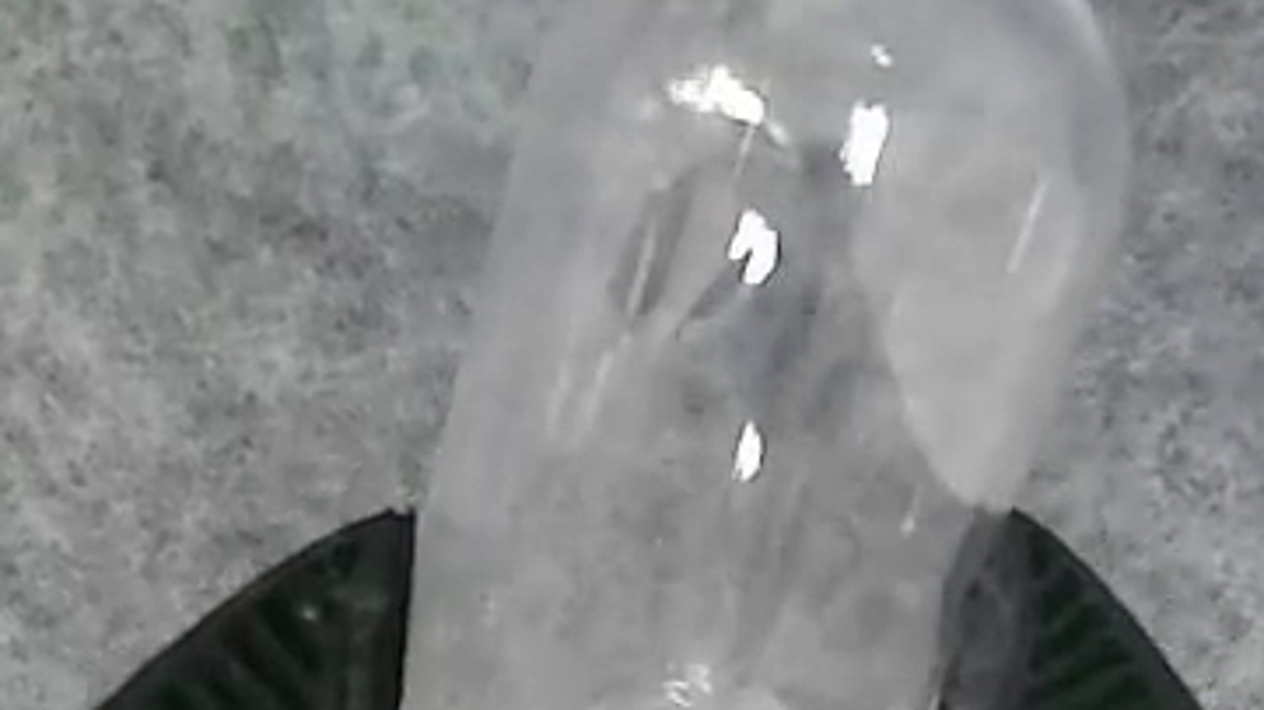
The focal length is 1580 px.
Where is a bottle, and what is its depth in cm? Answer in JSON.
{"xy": [814, 208], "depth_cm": 12.3}
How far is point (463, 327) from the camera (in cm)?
13.1
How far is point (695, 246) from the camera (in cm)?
12.4
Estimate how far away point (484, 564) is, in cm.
13.5
